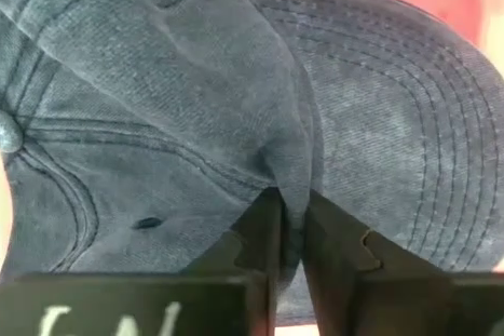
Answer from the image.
Break down the path from the hand to the denim hat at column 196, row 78 into its three gripper-frame parts.
left: 2.8 cm, up: 3.8 cm, forward: 0.8 cm
